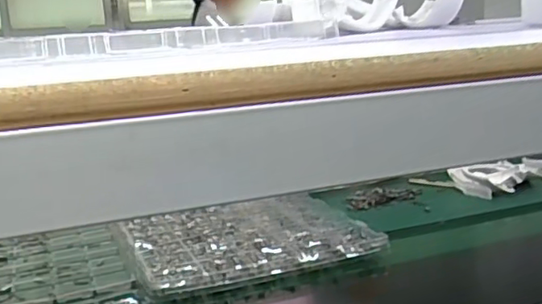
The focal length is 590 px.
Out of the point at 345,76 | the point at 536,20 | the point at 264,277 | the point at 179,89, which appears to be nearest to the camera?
the point at 179,89

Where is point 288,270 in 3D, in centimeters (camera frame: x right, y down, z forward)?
(3.4, 23.3, 115.3)

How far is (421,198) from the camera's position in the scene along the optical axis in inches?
61.44

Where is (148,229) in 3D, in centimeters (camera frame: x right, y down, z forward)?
(-28.7, 18.2, 137.1)

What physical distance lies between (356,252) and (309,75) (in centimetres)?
100.4

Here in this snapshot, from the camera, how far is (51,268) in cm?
122.1

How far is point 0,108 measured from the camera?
208mm

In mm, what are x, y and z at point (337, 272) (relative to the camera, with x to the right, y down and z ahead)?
(135, 247, 1210)

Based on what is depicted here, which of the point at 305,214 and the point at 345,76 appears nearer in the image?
the point at 345,76

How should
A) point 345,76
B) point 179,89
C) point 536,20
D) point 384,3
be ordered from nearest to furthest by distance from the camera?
point 179,89 < point 345,76 < point 536,20 < point 384,3

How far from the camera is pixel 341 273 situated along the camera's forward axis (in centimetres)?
121.5

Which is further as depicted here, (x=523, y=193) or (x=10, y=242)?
(x=523, y=193)

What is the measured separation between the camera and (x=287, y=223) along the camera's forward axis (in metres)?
1.397

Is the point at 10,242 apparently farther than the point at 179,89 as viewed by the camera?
Yes

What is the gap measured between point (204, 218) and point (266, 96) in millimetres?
1201

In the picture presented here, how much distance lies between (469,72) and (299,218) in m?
1.162

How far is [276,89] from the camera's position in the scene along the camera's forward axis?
245mm

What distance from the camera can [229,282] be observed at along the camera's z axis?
1115mm

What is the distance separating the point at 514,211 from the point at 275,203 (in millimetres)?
620

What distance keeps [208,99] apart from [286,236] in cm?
108.9

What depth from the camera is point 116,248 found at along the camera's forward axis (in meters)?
1.280

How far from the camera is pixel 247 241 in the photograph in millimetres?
1267
